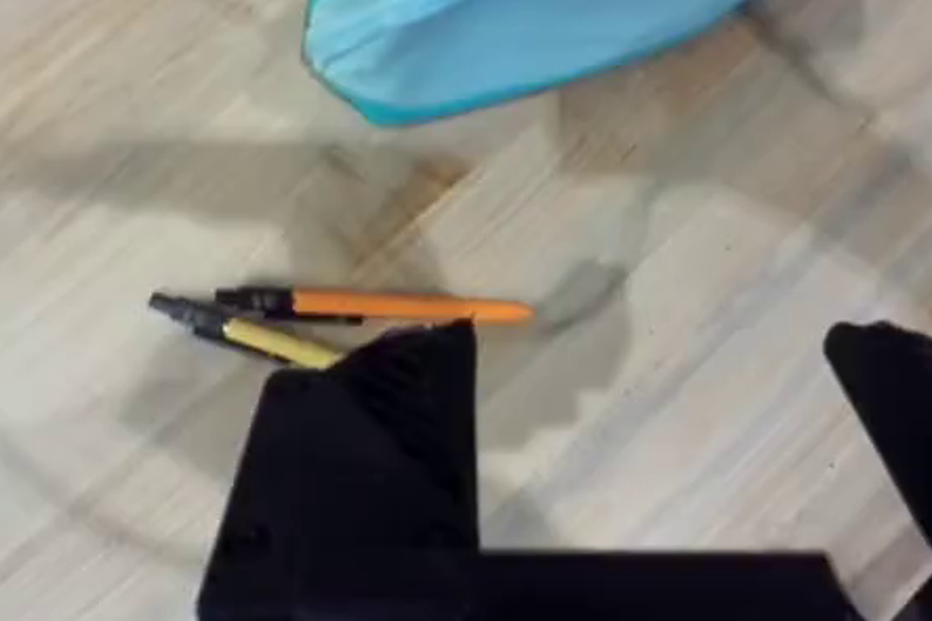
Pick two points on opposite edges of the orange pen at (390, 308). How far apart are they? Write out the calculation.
Actual size ≈ 14.4 cm
Edges: (215, 300), (530, 316)
Apparent size = √((530 − 215)² + (316 − 300)²) = 315 px
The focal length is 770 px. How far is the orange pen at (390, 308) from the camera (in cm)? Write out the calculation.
Distance = focal length × actual size ÷ apparent size = 770 × 14.4 ÷ 315 = 35.2 cm
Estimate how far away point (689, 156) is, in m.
0.396
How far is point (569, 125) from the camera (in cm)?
37.7
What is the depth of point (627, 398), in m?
0.394
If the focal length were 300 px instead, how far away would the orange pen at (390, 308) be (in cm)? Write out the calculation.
Distance = focal length × actual size ÷ apparent size = 300 × 14.4 ÷ 315 = 13.7 cm
